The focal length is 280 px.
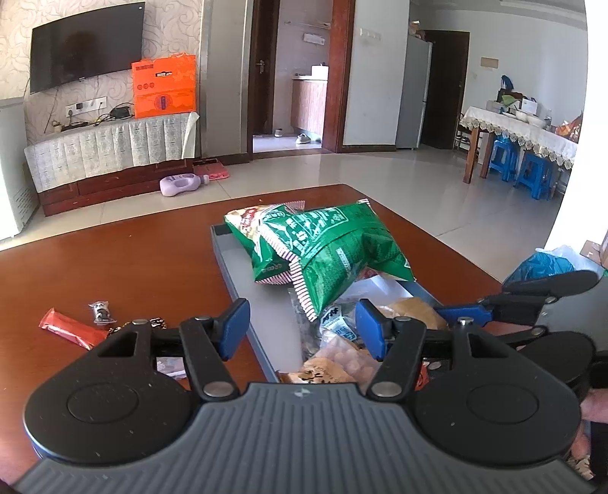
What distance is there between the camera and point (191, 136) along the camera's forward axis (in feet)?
5.383

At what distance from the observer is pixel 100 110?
5.083ft

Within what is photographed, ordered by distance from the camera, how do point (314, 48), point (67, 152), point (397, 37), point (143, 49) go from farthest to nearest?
point (314, 48) > point (397, 37) > point (143, 49) > point (67, 152)

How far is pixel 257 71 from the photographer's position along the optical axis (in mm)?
3170

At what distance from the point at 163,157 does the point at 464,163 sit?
340.0cm

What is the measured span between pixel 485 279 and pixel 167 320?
1.382 ft

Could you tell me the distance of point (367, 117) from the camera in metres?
2.809

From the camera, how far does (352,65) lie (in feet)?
7.942

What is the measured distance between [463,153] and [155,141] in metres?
4.174

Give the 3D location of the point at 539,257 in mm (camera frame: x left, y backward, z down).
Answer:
(-846, -751, 79)

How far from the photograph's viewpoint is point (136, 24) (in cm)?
130.7

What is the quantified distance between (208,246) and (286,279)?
0.533 ft

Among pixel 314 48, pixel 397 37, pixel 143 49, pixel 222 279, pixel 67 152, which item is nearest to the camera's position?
pixel 222 279

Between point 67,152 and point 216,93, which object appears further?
point 216,93

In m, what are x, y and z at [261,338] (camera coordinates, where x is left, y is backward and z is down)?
(0.039, -0.243, 0.093)

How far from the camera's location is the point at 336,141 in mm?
2782

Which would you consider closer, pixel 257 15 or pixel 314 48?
pixel 257 15

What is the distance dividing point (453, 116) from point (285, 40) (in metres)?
2.742

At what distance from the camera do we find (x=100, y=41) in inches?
48.16

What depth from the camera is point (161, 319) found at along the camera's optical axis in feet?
0.832

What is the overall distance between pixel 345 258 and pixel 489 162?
10.484 feet

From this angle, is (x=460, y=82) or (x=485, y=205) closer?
(x=485, y=205)

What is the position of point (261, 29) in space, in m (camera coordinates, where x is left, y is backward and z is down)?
(0.547, -2.870, -2.614)
